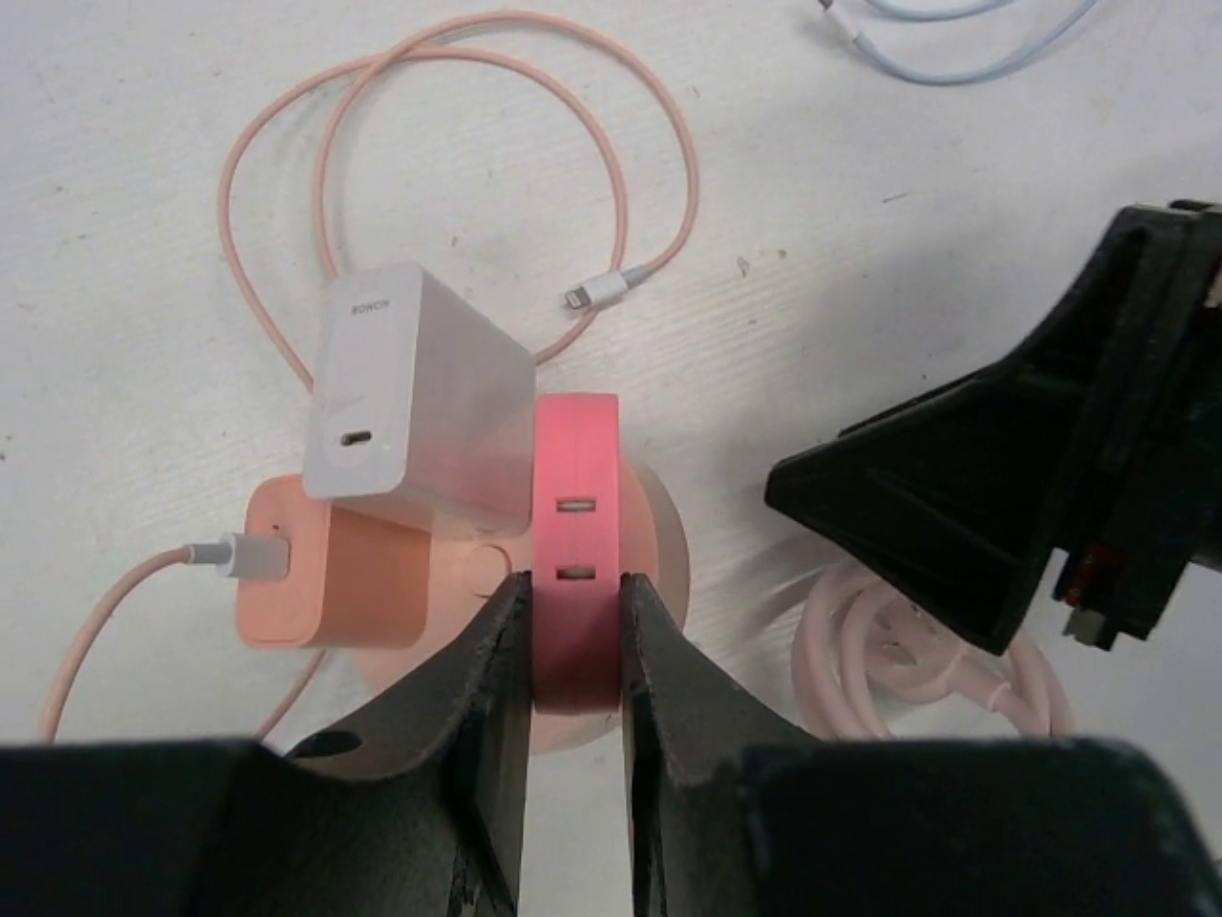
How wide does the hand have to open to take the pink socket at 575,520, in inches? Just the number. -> 0.6
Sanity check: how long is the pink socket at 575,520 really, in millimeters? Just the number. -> 58
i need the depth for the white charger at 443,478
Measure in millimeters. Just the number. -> 156
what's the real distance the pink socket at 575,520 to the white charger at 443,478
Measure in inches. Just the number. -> 1.4
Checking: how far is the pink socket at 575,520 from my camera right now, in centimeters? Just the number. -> 13.7
